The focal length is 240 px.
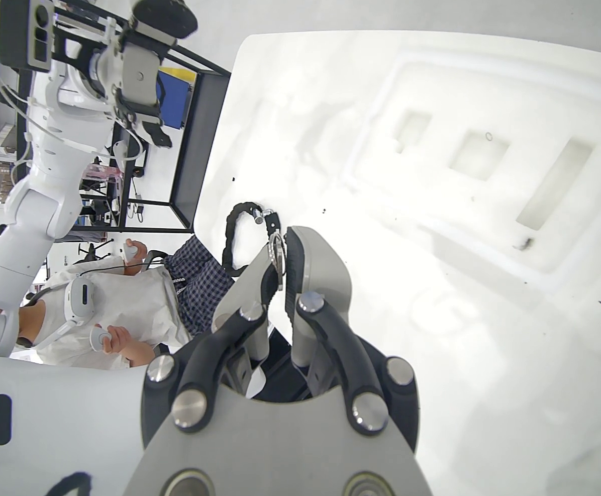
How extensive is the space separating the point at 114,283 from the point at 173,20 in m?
0.981

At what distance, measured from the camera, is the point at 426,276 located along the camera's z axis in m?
0.346

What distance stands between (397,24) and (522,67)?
1.011 metres

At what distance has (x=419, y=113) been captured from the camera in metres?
0.315

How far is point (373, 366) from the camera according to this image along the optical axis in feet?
0.235

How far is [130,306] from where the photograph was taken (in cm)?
87.6

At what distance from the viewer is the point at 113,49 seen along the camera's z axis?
220 millimetres

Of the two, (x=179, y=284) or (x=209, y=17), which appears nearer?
(x=179, y=284)

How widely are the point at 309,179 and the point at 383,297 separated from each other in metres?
0.263

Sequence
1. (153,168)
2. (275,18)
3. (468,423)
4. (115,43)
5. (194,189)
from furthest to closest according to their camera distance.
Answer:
(153,168) > (275,18) > (194,189) > (468,423) > (115,43)

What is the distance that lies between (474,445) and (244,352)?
407 mm

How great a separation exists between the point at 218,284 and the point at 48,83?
0.680m

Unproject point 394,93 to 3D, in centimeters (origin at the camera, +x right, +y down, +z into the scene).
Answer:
(13.2, -21.8, 33.3)

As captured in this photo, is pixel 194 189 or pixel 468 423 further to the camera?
pixel 194 189

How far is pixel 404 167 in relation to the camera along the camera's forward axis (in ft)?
1.090

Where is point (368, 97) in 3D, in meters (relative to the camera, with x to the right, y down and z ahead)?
(0.112, -0.249, 0.392)

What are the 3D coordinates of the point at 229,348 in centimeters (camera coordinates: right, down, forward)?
(-2.2, 3.1, 7.2)

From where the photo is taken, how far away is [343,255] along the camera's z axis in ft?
1.427

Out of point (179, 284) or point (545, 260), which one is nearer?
point (545, 260)

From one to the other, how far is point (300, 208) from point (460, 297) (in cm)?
31.5

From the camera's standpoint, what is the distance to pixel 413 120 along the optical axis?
0.323 m

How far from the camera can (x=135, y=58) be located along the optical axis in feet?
0.744

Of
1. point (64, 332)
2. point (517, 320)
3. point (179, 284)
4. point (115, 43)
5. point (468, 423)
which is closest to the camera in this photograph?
point (115, 43)
